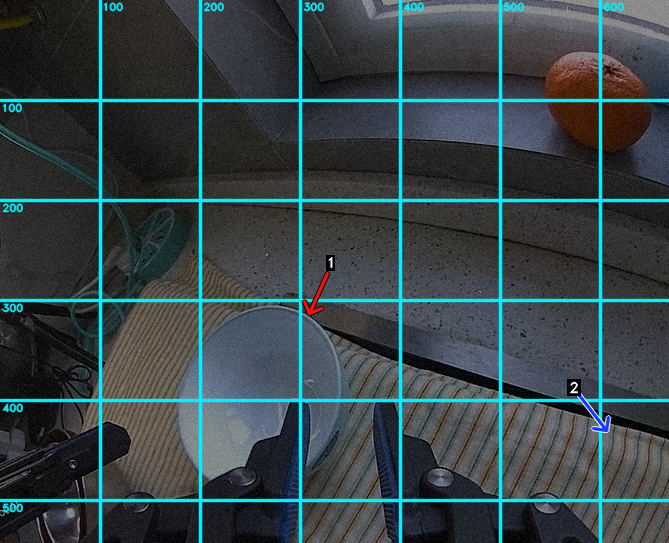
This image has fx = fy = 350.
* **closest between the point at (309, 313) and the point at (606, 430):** the point at (606, 430)
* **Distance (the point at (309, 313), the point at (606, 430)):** 9.7 inches
